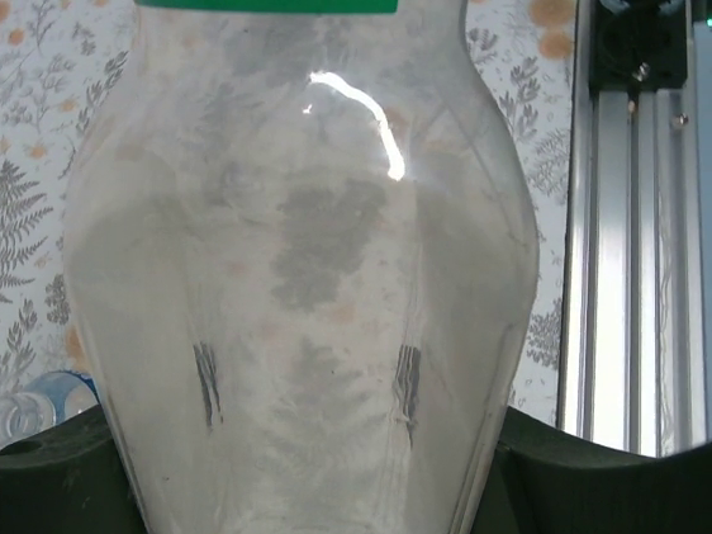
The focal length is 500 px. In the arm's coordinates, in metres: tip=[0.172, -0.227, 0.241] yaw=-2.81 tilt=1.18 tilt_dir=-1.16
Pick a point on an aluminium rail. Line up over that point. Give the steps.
Aluminium rail: pixel (636, 240)
Where the gripper would land: (371, 411)
Gap right in the image ≈ 0.206 m
Gap up in the image ≈ 0.124 m
Image right, in the arm's axes = (cos(yaw), sin(yaw)) = (cos(-2.81), sin(-2.81)) = (-0.946, -0.326)
Image up, in the arm's axes = (-sin(yaw), cos(yaw)) = (0.326, -0.946)
Move = gap right · image right + gap up · image up = 0.206 · (-0.946, -0.326) + 0.124 · (0.326, -0.946) = (-0.154, -0.184) m
New position = tip + move = (0.172, -0.227) + (-0.154, -0.184) = (0.018, -0.411) m
Length of the move = √((-0.154)² + (-0.184)²) = 0.240 m
Lined up before moving (within 0.02 m)? 0.240 ≥ 0.02, so no
